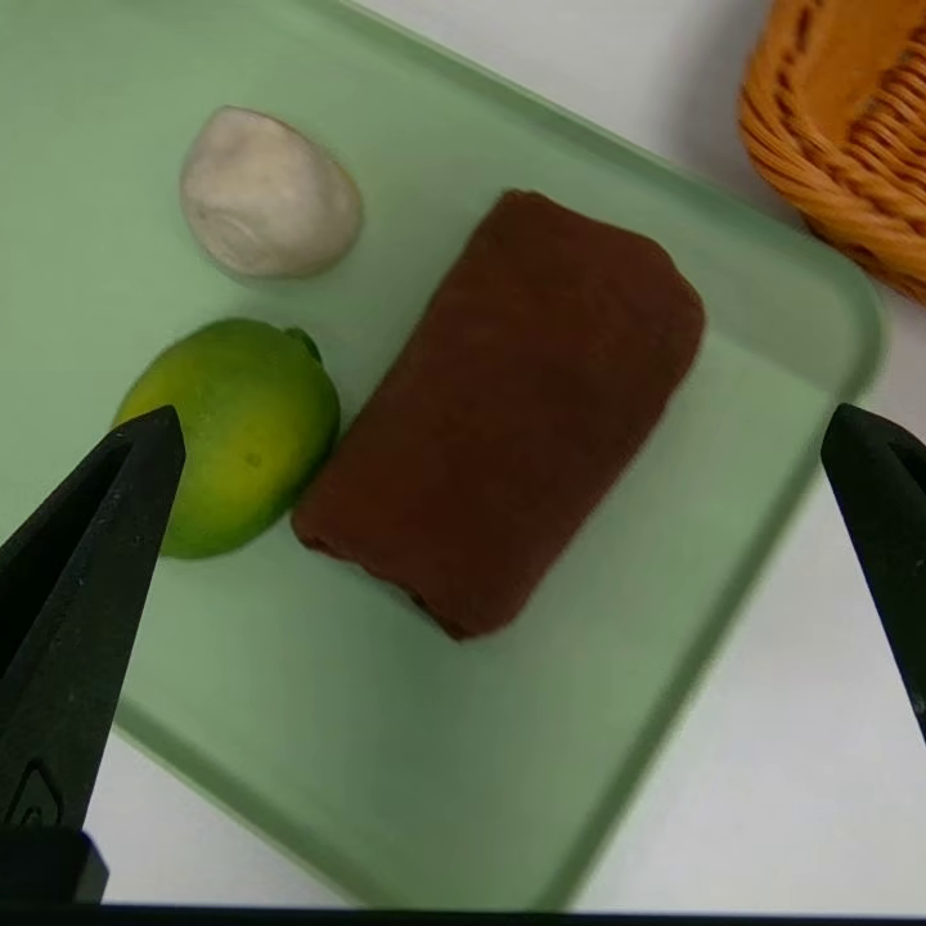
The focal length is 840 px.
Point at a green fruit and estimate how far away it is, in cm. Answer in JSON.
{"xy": [242, 381], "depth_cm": 24.3}
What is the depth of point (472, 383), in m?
0.245
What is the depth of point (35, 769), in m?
0.073
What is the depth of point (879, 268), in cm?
28.4
